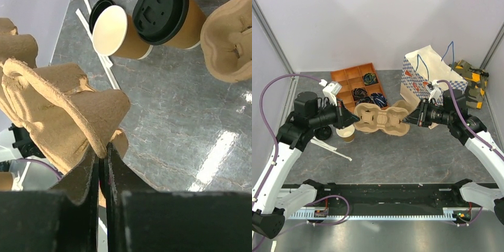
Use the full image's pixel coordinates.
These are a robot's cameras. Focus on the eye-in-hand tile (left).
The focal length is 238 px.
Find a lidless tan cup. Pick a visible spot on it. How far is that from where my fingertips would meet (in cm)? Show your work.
Where the fingertips would meet: at (102, 146), depth ~ 14.9 cm
Lidless tan cup: at (116, 31), depth ~ 40.3 cm
Ahead = object depth - fingertip depth = 40.3 - 14.9 = 25.4 cm
Right of the fingertips ~ 2.0 cm
Down from the fingertips ~ -16.1 cm
Distance = sqrt(ahead**2 + right**2 + down**2) = sqrt(25.4**2 + 2.0**2 + (-16.1)**2) = 30.1 cm
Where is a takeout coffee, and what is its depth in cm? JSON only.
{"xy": [168, 10], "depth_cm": 30.8}
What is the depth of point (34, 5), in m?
0.72
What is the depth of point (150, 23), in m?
0.33
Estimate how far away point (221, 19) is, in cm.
31.5
